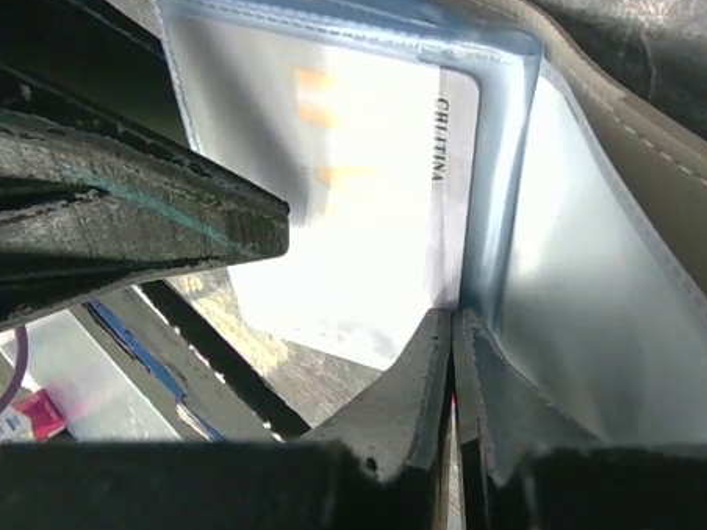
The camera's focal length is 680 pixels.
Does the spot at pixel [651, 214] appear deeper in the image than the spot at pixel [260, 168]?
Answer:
no
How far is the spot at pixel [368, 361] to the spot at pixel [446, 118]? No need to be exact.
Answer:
approx. 3 in
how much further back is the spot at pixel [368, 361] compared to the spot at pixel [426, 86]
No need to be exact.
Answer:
approx. 2 in
